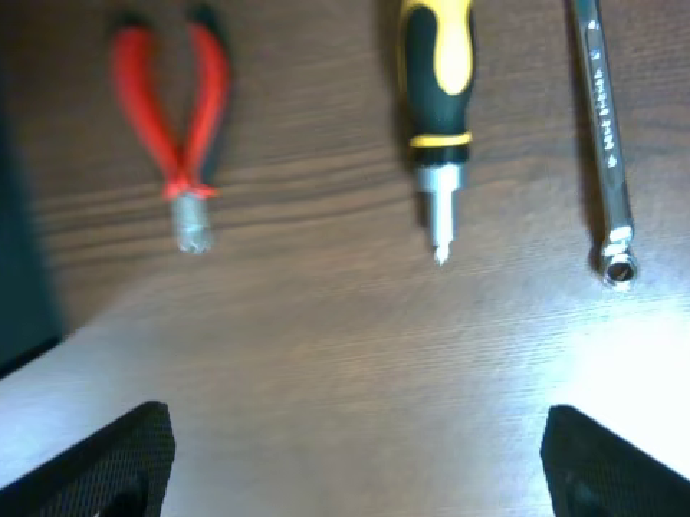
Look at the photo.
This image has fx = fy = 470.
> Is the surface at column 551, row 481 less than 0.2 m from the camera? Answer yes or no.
yes
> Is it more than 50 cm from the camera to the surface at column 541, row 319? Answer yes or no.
no
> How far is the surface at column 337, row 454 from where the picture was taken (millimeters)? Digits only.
256
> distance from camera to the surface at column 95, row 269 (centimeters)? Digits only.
24.5
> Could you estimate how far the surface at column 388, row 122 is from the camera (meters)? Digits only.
0.212
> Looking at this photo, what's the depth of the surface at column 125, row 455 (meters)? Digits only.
0.077
